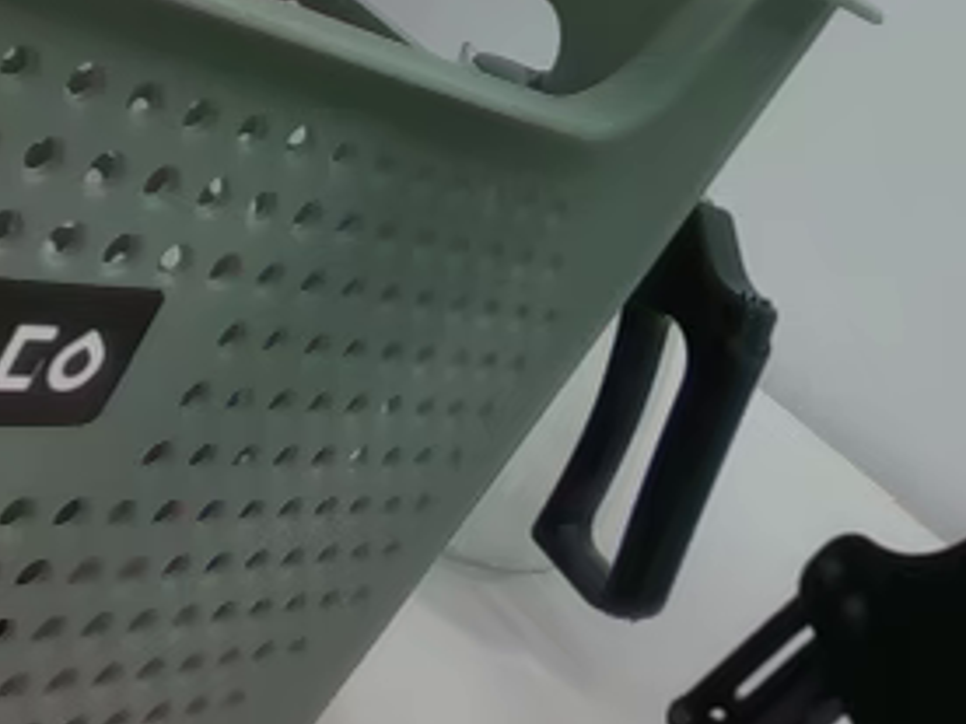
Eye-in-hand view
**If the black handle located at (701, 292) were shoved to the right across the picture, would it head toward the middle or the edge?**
The edge.

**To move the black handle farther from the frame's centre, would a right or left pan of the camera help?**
Left.

